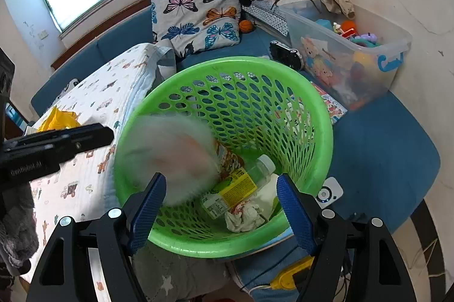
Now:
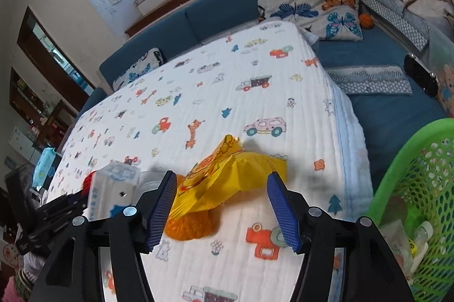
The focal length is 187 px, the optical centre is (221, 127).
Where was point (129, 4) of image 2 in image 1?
[55, 38]
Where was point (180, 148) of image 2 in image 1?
hidden
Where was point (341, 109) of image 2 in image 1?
[139, 84]
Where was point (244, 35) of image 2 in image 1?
[117, 58]
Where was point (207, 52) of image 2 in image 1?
[95, 74]
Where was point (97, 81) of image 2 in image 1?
[30, 115]
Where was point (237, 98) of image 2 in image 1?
[98, 95]
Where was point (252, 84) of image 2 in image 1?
[107, 86]
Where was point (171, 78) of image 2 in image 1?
[74, 95]
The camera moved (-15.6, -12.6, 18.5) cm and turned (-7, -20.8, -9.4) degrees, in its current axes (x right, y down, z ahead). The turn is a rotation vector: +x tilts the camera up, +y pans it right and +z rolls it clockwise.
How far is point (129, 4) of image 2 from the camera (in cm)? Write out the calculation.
Match in image 1: (55, 38)
Lens distortion: too large to triangulate
Estimated depth ≈ 149.2 cm
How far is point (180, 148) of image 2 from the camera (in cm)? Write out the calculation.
Match in image 1: hidden, so can't triangulate
Estimated depth ≈ 26.2 cm
